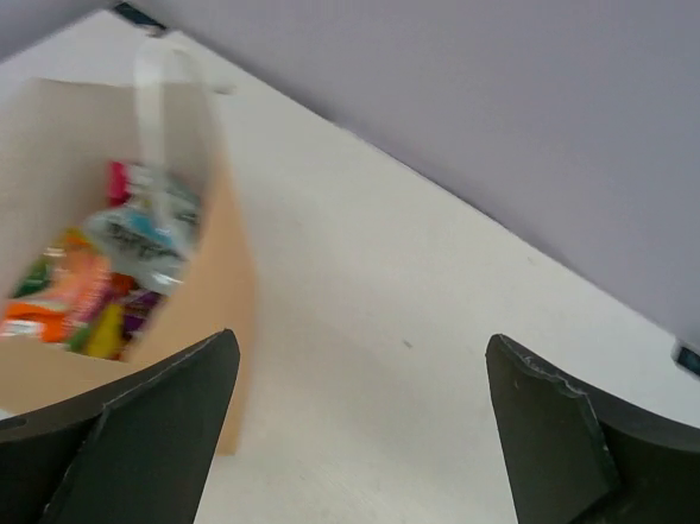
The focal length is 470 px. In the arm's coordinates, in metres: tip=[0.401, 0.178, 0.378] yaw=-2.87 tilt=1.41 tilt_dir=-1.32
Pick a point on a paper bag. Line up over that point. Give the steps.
Paper bag: pixel (226, 275)
Going straight down, the gripper lands at: (331, 489)
Gap right in the image ≈ -0.093 m
Gap up in the image ≈ 0.128 m
Image right, in the arm's axes = (cos(yaw), sin(yaw)) = (cos(-2.87), sin(-2.87)) = (-0.963, -0.268)
Image up, in the arm's axes = (-sin(yaw), cos(yaw)) = (0.268, -0.963)
Move = gap right · image right + gap up · image up = -0.093 · (-0.963, -0.268) + 0.128 · (0.268, -0.963) = (0.124, -0.098) m
New position = tip + move = (0.401, 0.178) + (0.124, -0.098) = (0.525, 0.080) m
Length of the move = √(0.124² + (-0.098)²) = 0.158 m
Lined up before the move (within 0.02 m)? 0.158 ≥ 0.02, so no
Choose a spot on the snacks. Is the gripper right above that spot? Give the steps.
Snacks: pixel (107, 275)
Going straight down, the gripper lands at: (331, 489)
Gap right in the image ≈ -0.170 m
Gap up in the image ≈ 0.111 m
Image right, in the arm's axes = (cos(yaw), sin(yaw)) = (cos(-2.87), sin(-2.87)) = (-0.963, -0.268)
Image up, in the arm's axes = (-sin(yaw), cos(yaw)) = (0.268, -0.963)
Move = gap right · image right + gap up · image up = -0.170 · (-0.963, -0.268) + 0.111 · (0.268, -0.963) = (0.193, -0.061) m
New position = tip + move = (0.401, 0.178) + (0.193, -0.061) = (0.594, 0.117) m
Length of the move = √(0.193² + (-0.061)²) = 0.202 m
Lined up (within 0.02 m)? 0.202 ≥ 0.02, so no
